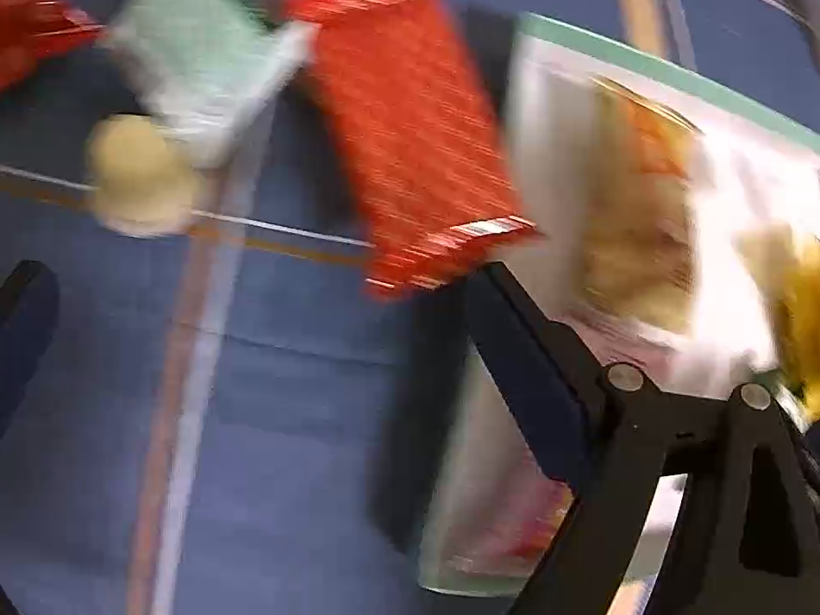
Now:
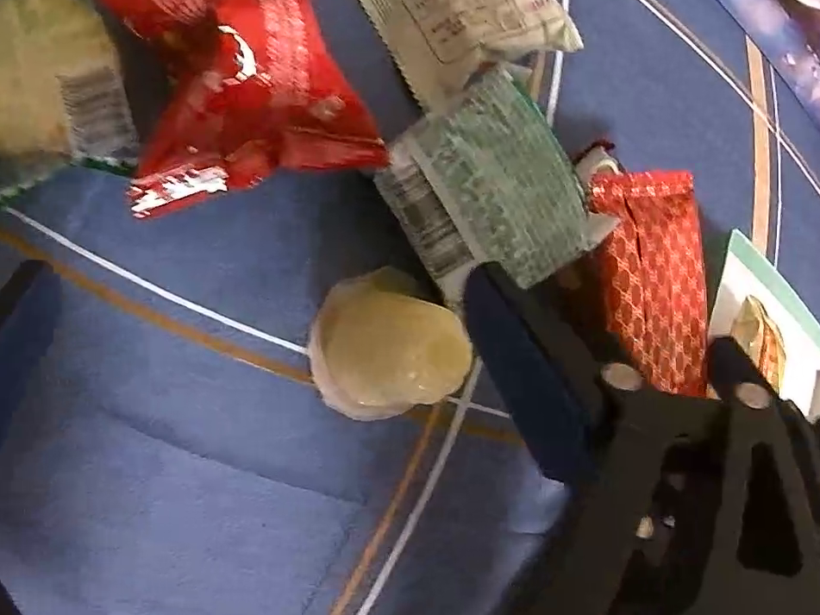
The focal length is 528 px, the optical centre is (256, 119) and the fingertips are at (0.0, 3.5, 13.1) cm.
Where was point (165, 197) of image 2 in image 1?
out of view
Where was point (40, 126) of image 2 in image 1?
out of view
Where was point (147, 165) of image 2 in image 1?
out of view
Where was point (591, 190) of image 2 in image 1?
[280, 21]
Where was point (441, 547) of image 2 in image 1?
[264, 368]
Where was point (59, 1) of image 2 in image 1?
out of view
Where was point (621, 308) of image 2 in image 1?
[350, 127]
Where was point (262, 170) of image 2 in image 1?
[21, 72]
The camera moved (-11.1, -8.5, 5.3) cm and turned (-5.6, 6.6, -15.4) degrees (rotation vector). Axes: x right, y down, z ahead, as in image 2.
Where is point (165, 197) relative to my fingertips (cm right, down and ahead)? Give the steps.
In image 1: out of view, so can't triangulate
Estimated depth ~ 13.2 cm
Right of the camera = (x - centre x) * depth / focal length = (165 - 256) * 13.2 / 528 = -2.3 cm
Down from the camera = (y - centre y) * depth / focal length = (197 - 119) * 13.2 / 528 = 1.9 cm
Offset = (right, down, depth) - fingertips = (-2.3, 1.9, 13.2) - (0.0, 3.5, 13.1) = (-2.3, -1.6, 0.1) cm
Between the fingers? maybe
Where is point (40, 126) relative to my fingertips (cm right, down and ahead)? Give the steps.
In image 1: out of view, so can't triangulate
Estimated depth ~ 13.4 cm
Right of the camera ~ -5.8 cm
Down from the camera ~ 0.2 cm
Offset = (right, down, depth) - fingertips = (-5.8, 0.2, 13.4) - (0.0, 3.5, 13.1) = (-5.8, -3.3, 0.3) cm
Between the fingers? no
